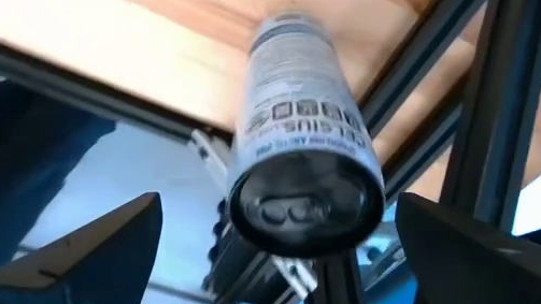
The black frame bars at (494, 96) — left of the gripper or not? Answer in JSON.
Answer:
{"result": false}
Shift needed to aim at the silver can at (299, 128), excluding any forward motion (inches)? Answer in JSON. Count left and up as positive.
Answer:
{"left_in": -0.3, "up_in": 0.7}
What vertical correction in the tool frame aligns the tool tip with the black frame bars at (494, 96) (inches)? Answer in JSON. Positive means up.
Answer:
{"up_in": 1.0}
